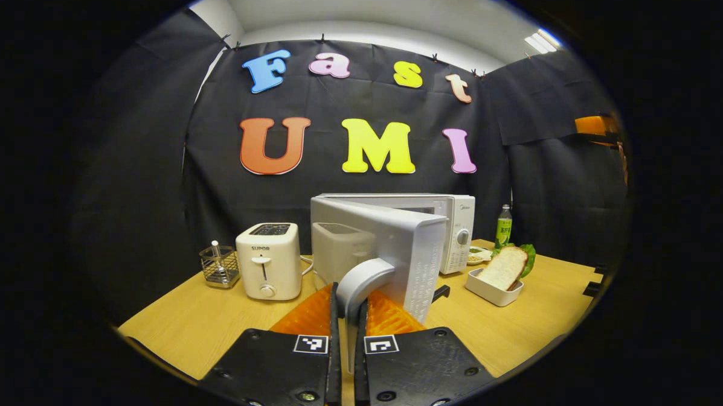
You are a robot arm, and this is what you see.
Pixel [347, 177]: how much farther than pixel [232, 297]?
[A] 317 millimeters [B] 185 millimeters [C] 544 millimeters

C

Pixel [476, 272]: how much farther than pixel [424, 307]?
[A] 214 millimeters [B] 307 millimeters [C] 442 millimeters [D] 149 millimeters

B

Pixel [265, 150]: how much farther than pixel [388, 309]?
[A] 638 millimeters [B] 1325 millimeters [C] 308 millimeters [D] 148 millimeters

A

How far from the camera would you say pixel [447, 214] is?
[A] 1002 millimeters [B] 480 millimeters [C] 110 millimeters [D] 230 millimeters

B

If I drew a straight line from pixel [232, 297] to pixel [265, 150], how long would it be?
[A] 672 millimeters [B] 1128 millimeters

A

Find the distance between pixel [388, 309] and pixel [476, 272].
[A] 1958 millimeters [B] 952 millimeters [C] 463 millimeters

C

